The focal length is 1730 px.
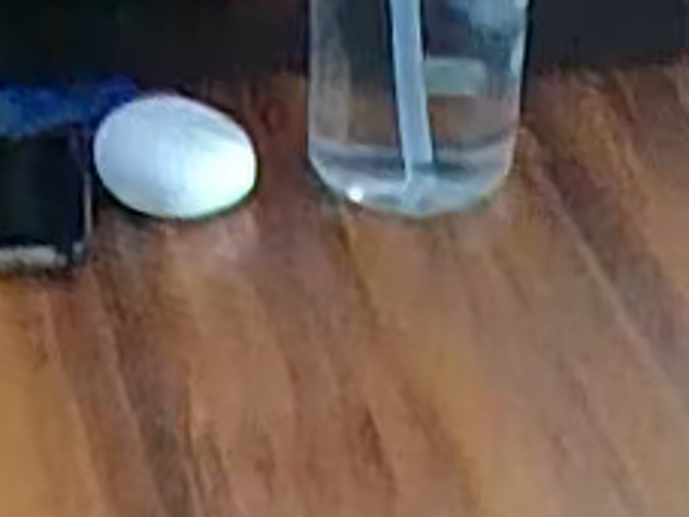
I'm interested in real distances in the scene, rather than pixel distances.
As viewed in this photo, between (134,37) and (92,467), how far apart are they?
0.786 feet

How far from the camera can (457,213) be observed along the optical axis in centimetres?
63.0

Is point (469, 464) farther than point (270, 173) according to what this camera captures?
No

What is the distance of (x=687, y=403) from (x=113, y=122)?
0.770 feet

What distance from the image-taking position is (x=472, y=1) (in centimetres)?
63.5

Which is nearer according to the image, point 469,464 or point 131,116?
point 469,464

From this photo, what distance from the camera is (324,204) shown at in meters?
0.644

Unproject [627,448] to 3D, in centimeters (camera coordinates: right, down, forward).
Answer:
(8.9, 6.0, 54.5)

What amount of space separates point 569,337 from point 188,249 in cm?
13.8

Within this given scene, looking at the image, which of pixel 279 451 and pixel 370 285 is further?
pixel 370 285

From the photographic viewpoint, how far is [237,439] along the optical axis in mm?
546

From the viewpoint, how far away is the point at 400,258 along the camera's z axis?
613 millimetres

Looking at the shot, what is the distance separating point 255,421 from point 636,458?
0.120m

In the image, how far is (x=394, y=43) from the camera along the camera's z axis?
0.628m

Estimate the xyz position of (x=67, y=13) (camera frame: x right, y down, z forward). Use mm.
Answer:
(-114, -101, 721)

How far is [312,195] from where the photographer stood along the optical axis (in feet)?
2.123

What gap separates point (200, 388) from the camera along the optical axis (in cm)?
56.3

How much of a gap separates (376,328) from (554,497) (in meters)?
0.096

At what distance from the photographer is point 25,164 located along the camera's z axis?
645 mm

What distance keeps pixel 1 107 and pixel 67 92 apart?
0.086 ft

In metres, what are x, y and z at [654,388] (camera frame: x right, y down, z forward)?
(0.102, 0.043, 0.566)
